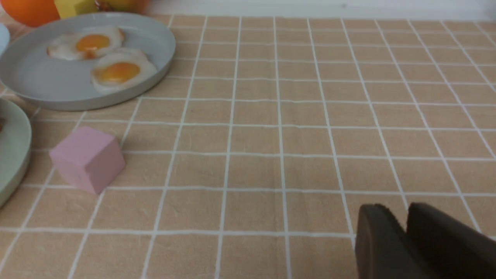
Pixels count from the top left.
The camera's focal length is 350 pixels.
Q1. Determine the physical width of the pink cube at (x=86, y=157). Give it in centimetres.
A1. 5.2 centimetres

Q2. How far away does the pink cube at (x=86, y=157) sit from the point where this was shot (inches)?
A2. 10.2 inches

